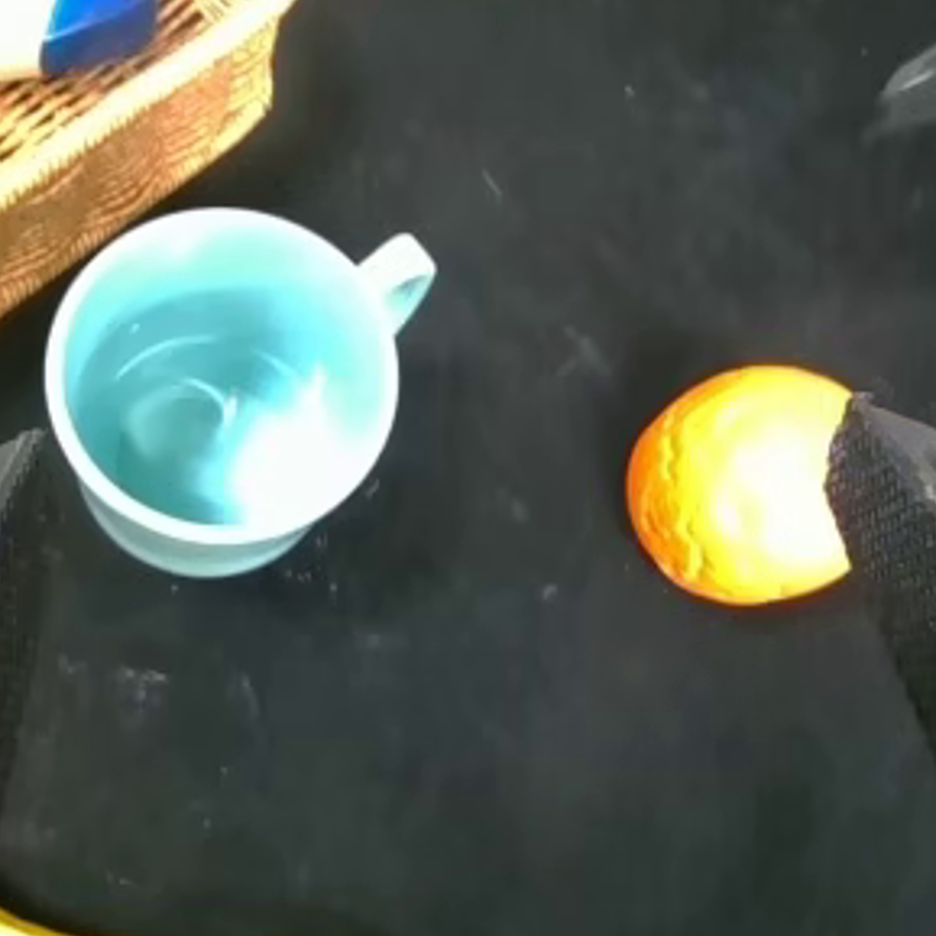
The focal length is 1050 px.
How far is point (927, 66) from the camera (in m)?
0.27
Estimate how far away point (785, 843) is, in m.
0.34
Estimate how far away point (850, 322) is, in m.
0.39
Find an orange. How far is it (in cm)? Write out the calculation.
Location: (736, 526)
Opposite edges: (736, 370), (736, 604)
Span in pixels = 604 − 370 = 234 px
Real span ≈ 6.8 cm
Depth = focal length × real span / span in pixels = 1050 × 6.8 / 234 = 30.5 cm
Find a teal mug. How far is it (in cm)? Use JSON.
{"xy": [225, 364], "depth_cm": 31.6}
